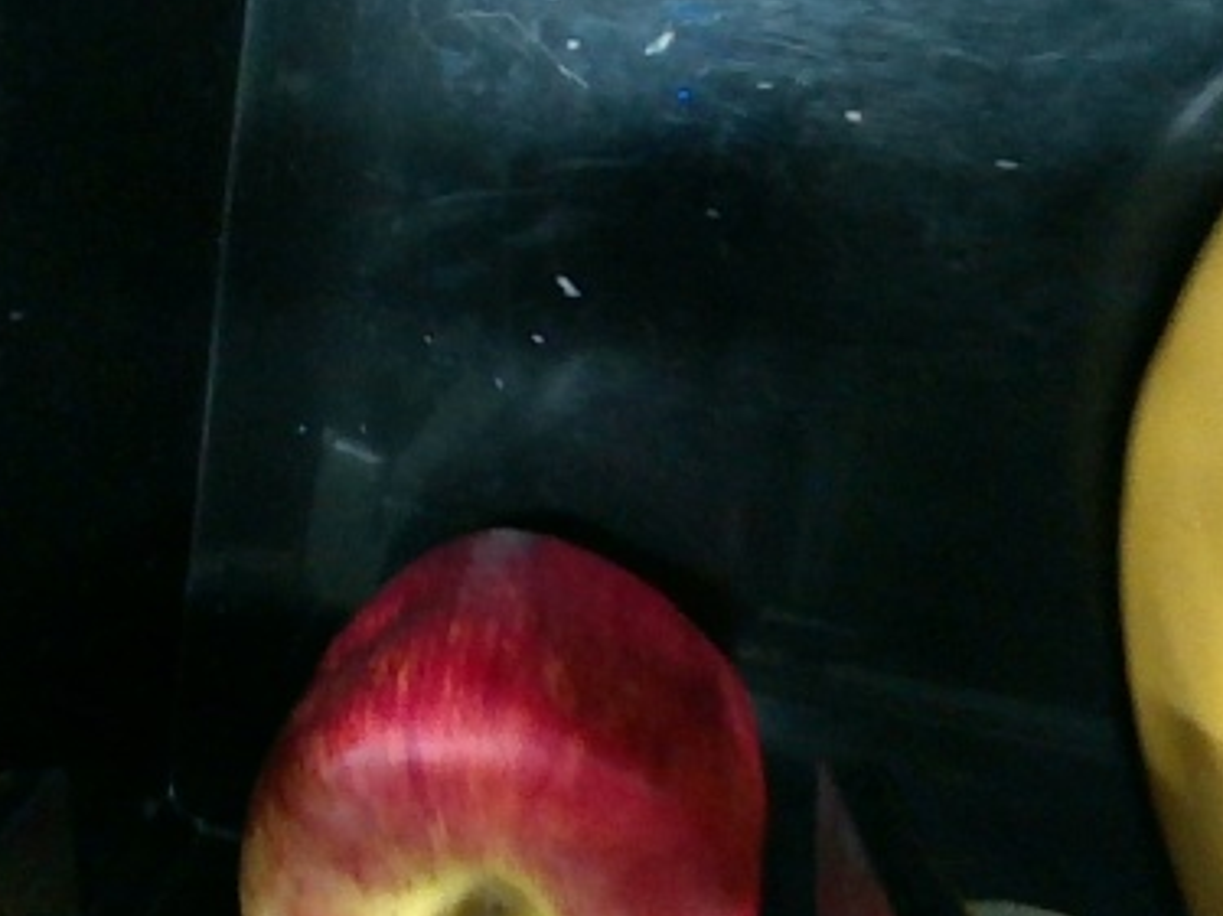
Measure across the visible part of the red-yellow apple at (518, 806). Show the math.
Actual span ≈ 6.6 cm
Edges: (252, 806), (764, 806)
Span in pixels = 764 - 252 = 512 px
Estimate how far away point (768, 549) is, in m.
0.201
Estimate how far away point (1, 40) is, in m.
0.133
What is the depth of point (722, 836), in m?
0.156
